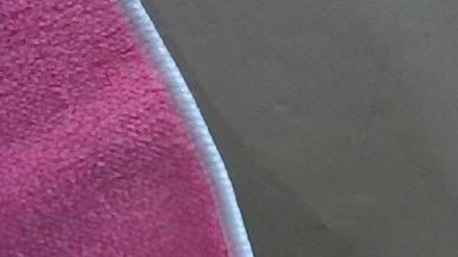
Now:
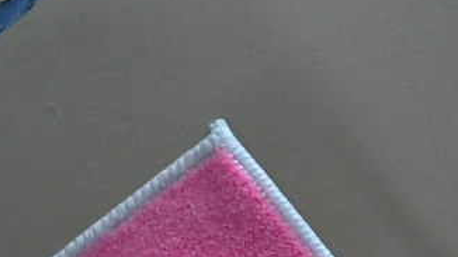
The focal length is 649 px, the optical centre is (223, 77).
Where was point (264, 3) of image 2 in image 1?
out of view
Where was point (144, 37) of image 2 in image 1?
out of view
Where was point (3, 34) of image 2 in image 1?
out of view
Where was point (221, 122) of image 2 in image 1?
out of view
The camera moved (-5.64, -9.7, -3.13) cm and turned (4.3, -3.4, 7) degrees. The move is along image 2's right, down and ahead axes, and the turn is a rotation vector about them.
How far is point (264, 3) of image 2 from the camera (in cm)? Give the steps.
Same point in image 1: out of view, so can't triangulate
Estimated depth ≈ 24.2 cm
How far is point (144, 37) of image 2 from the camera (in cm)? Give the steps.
Same point in image 1: out of view, so can't triangulate
Estimated depth ≈ 24.7 cm
